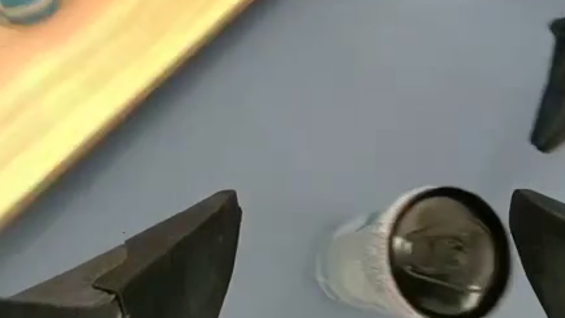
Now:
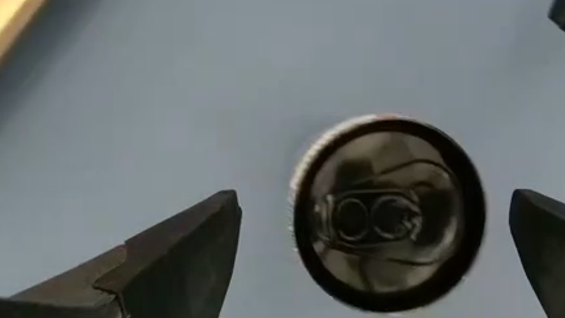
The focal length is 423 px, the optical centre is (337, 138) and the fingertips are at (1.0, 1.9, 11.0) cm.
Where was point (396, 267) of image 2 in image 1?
[454, 296]
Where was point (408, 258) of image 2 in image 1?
[461, 290]
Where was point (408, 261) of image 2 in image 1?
[461, 292]
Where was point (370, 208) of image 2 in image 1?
[436, 250]
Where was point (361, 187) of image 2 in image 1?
[427, 233]
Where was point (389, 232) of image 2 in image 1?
[448, 265]
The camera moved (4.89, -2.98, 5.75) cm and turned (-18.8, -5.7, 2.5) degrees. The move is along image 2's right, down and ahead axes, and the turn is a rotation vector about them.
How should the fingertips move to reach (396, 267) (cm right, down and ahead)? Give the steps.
In image 1: (454, 296)
Lens distortion: small
Corrected for the turn = (454, 296) rotated by (18.8, 5.7, -2.5) degrees = (496, 147)
Parallax in y = 147 - 267 = -120 px
Pixels from centre = 147 - 138 = 9 px
Depth = (focal length * move down - pixels from centre * move ahead) / parallax = (423 * (-2.98) - 9 * 5.75) / (-120) = (-1260.54 - 51.75) / (-120) = -1312.29 / (-120) = 10.9 cm
Right of the camera = (x - centre x) * depth / focal length = (396 - 337) * 10.9 / 423 = 1.5 cm
Down from the camera = (y - centre y) * depth / focal length = (267 - 138) * 10.9 / 423 = 3.3 cm
Offset = (right, down, depth) - fingertips = (1.5, 3.3, 10.9) - (1.0, 1.9, 11.0) = (0.5, 1.4, -0.1) cm
Would the fingertips close on that exact spot? maybe
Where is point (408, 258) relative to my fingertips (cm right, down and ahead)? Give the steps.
In image 1: (461, 290)
Lens distortion: small
Corrected for the turn = (461, 290) rotated by (18.8, 5.7, -2.5) degrees = (503, 141)
Parallax in y = 141 - 258 = -117 px
Pixels from centre = 141 - 138 = 3 px
Depth = (focal length * move down - pixels from centre * move ahead) / parallax = (423 * (-2.98) - 3 * 5.75) / (-117) = (-1260.54 - 17.25) / (-117) = -1277.79 / (-117) = 10.9 cm
Right of the camera = (x - centre x) * depth / focal length = (408 - 337) * 10.9 / 423 = 1.8 cm
Down from the camera = (y - centre y) * depth / focal length = (258 - 138) * 10.9 / 423 = 3.1 cm
Offset = (right, down, depth) - fingertips = (1.8, 3.1, 10.9) - (1.0, 1.9, 11.0) = (0.8, 1.2, -0.1) cm
Would the fingertips close on that exact spot? maybe
